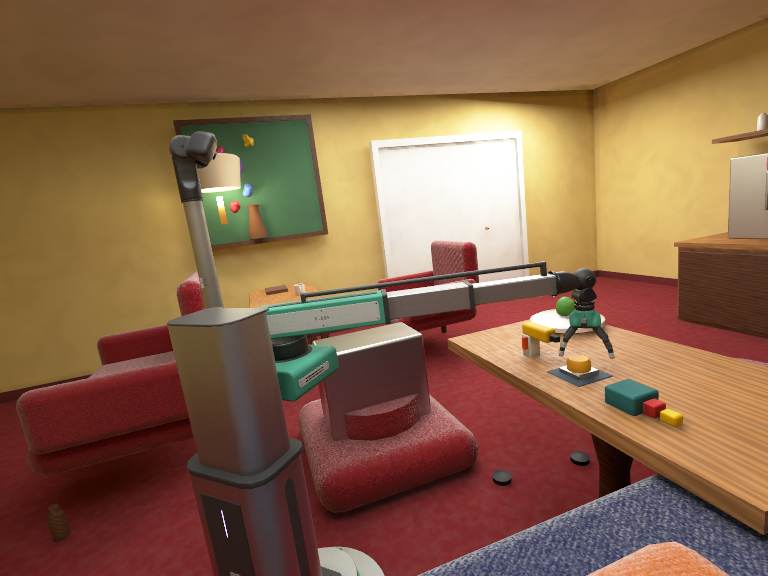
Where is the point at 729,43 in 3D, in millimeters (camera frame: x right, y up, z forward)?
(3504, 2480, 4017)

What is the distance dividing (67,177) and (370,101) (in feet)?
10.468

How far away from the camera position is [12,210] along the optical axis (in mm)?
3694

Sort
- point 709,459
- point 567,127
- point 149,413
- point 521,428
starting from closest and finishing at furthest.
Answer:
point 709,459
point 149,413
point 521,428
point 567,127

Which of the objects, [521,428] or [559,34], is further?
[559,34]

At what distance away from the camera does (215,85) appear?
366.6cm

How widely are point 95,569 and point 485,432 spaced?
1.982 metres

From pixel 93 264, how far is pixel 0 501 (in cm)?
233.9

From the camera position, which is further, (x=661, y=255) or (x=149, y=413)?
(x=661, y=255)

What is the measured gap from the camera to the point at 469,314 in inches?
139.50

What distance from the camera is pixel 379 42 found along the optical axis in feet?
10.464

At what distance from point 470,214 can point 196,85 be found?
330.9 centimetres

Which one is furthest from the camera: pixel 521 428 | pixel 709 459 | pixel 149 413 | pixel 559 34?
pixel 559 34

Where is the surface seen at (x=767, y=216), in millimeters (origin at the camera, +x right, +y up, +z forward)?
(3101, 578, 3203)

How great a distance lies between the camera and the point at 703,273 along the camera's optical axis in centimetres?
347.8

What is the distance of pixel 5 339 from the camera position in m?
3.810

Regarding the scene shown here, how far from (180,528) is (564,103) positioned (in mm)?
6200

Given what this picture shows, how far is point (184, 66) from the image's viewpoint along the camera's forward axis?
125.17 inches

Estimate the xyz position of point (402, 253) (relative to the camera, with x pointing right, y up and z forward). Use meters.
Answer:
(0.227, 0.423, 4.861)

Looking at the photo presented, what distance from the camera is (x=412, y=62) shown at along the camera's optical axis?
12.174 ft

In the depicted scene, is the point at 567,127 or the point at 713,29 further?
the point at 567,127

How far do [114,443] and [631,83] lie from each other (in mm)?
6399

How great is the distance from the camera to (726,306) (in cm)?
335.1
